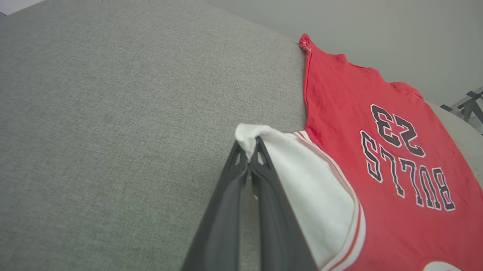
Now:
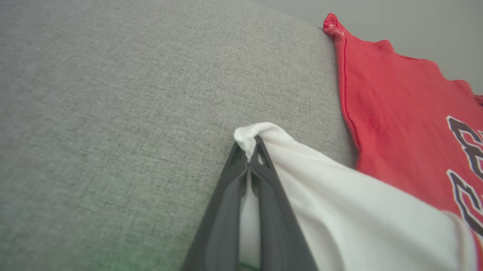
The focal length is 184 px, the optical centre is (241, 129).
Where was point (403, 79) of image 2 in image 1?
[347, 81]
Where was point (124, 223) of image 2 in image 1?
[204, 136]
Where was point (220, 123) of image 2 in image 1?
[240, 99]
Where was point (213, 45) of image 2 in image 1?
[230, 56]
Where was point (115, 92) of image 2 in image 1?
[185, 80]
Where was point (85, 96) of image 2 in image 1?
[170, 82]
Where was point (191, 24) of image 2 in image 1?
[215, 41]
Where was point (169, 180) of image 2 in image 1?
[220, 122]
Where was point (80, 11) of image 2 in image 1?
[145, 29]
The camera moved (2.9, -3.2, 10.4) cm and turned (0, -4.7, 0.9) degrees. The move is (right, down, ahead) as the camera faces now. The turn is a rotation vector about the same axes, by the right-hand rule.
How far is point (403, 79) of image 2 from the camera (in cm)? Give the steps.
Same point in image 1: (347, 81)
Lens distortion: small
With the camera's turn undone = (347, 81) rotated by (0, 4.7, -0.9) degrees = (367, 77)
Disparity in x = 367 − 403 = -36 px
Pixels from centre = 367 − 241 = 126 px
Depth = (focal length × move right − pixels from centre × move ahead) ÷ disparity = (184 × 2.9 − 126 × 10.4) ÷ (-36) = (533.6 − 1310.4) ÷ (-36) = -776.8 ÷ (-36) = 21.6 cm
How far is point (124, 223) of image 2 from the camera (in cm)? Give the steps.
Same point in image 1: (204, 136)
Lens distortion: small
With the camera's turn undone = (204, 136) rotated by (0, 4.7, -0.9) degrees = (220, 136)
Disparity in x = 220 − 124 = 96 px
Pixels from centre = 220 − 241 = -21 px
Depth = (focal length × move right − pixels from centre × move ahead) ÷ disparity = (184 × 2.9 − (-21) × 10.4) ÷ 96 = (533.6 − (-218.4)) ÷ 96 = 752 ÷ 96 = 7.8 cm
